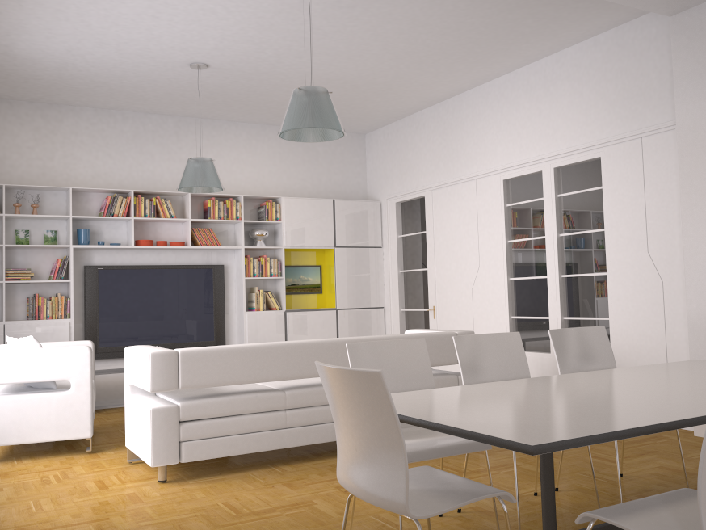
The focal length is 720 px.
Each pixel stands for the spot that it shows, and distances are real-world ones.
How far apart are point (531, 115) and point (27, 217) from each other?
5.55 m

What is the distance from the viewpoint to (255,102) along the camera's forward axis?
849cm

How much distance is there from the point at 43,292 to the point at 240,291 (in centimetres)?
226

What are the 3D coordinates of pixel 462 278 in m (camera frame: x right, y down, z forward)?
(1.28, 0.16, 8.35)

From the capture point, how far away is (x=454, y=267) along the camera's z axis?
27.9ft

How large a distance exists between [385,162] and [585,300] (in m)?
3.95

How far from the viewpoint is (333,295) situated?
9605 millimetres

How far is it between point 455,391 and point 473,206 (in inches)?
204

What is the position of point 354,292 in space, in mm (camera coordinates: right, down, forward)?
(18, 364, 9665)

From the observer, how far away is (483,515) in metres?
3.74

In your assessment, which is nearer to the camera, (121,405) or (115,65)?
(115,65)

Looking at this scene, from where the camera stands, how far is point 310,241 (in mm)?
9400

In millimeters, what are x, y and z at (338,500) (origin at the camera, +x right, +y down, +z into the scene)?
(-85, 1345, 4117)

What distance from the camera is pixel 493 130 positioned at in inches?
309

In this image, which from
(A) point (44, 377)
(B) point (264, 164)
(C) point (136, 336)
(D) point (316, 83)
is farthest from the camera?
(B) point (264, 164)

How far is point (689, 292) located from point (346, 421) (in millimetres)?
4038

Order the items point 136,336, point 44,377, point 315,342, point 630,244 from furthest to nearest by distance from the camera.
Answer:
point 136,336
point 630,244
point 44,377
point 315,342

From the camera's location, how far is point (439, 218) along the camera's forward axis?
8745 mm

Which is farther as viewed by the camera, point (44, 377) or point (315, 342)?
point (44, 377)

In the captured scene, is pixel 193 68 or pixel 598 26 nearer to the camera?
pixel 598 26

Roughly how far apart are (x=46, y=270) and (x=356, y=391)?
6736mm

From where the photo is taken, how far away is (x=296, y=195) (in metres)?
9.77

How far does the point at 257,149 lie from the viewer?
952 cm
